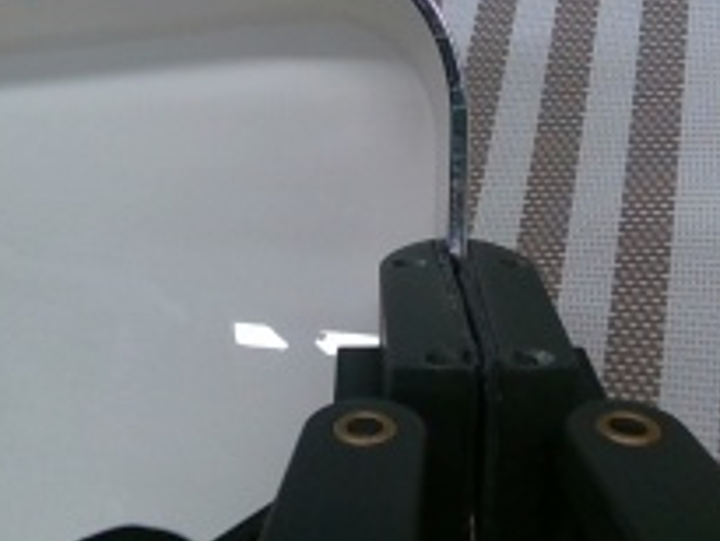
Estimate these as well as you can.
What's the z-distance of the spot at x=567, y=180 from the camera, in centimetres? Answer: 18.0 centimetres.
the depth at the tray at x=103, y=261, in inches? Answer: 6.0 inches.
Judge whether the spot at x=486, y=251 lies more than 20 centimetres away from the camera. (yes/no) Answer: No.
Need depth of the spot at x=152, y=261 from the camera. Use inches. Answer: 5.8 inches.
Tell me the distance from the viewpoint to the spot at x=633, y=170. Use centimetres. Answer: 17.4 centimetres.
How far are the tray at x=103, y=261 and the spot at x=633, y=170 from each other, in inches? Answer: 4.6 inches.
